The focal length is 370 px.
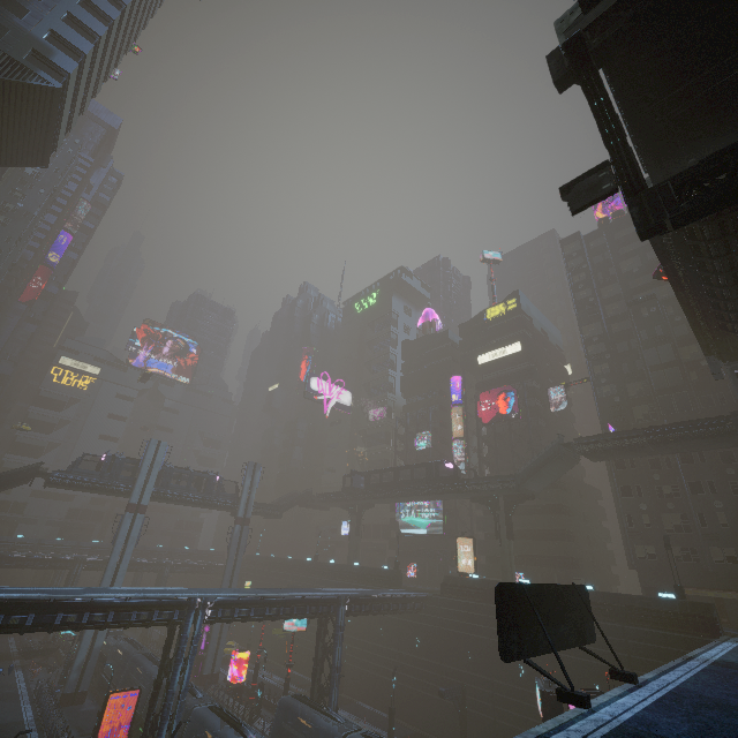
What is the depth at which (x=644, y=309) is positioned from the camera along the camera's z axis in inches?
1813

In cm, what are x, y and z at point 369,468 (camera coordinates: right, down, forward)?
(12, 2159, 7988)

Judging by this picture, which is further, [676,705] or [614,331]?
[614,331]

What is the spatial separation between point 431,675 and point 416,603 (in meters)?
6.69

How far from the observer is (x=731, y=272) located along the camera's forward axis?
16.5m

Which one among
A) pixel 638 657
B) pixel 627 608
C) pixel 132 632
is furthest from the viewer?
pixel 132 632

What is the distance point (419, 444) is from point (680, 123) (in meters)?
54.5

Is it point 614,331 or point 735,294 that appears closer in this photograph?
point 735,294

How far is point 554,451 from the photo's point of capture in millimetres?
39188

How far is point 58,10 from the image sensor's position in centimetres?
2944

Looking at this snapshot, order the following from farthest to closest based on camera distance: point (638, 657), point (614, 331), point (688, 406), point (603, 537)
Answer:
point (603, 537)
point (614, 331)
point (688, 406)
point (638, 657)

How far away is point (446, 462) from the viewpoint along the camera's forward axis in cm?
4803

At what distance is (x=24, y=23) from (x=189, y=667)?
48.1m

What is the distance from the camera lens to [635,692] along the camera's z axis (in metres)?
12.1

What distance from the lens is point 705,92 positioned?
13000mm

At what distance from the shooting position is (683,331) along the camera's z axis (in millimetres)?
43531

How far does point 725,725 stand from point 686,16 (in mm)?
21274

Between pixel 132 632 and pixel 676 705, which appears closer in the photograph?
pixel 676 705

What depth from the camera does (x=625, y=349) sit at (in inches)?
1864

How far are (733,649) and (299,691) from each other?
148ft

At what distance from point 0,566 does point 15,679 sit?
62.1 ft

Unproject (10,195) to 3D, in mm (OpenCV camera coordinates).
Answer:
(-62221, -30159, 64125)

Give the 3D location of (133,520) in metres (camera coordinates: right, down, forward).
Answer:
(-28.40, 18.26, 44.44)
